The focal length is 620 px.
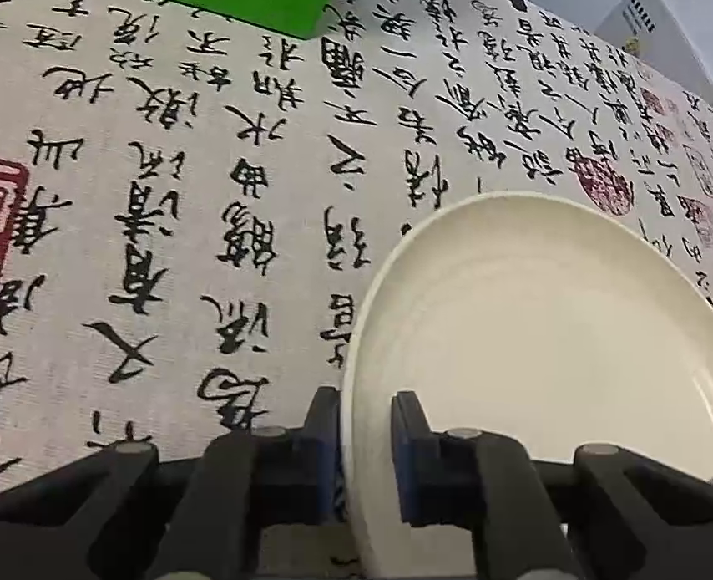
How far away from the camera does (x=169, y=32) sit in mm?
227

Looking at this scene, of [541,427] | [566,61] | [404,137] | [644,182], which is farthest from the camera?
[566,61]

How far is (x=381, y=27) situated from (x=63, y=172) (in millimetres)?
181

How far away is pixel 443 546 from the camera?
15.3cm

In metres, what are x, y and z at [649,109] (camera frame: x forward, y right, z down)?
(0.388, 0.204, -0.124)

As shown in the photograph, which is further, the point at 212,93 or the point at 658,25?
the point at 658,25

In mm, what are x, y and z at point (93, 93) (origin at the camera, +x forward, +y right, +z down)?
(194, -91, -67)

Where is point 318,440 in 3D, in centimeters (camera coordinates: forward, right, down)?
(10.8, -0.7, 2.7)

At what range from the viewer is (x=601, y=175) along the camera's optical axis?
0.309 metres

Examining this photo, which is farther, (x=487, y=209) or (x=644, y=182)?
(x=644, y=182)

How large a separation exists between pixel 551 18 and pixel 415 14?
0.433 feet

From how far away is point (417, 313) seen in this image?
19.0 centimetres

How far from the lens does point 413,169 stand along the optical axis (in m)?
0.243

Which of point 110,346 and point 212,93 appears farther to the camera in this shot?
point 212,93

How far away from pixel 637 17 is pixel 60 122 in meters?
1.366

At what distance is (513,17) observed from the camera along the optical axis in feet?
1.180

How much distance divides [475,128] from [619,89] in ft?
0.558

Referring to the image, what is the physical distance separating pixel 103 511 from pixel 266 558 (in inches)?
3.32

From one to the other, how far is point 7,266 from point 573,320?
187mm

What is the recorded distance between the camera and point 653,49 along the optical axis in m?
1.146

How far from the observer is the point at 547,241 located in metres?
0.219

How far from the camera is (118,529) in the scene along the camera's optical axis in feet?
0.250

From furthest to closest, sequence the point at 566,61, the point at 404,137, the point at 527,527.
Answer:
the point at 566,61 → the point at 404,137 → the point at 527,527
